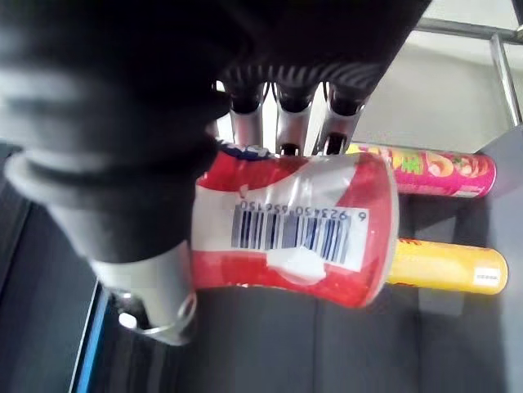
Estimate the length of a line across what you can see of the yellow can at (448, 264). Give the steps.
Physical size ~ 5.2 cm
Edge pixels: (446, 290), (451, 244)
Apparent size = sqrt((451 - 446)**2 + (290 - 244)**2) = 46 px
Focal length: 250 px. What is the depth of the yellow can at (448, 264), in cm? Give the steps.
Distance from the camera = focal length * physical size / apparent size = 250 * 5.2 / 46 = 28.3 cm
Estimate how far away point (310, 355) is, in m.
0.403
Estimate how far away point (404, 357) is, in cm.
39.8
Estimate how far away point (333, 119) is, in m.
0.130
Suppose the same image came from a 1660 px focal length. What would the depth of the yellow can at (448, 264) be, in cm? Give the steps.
Distance from the camera = focal length * physical size / apparent size = 1660 * 5.2 / 46 = 187.7 cm
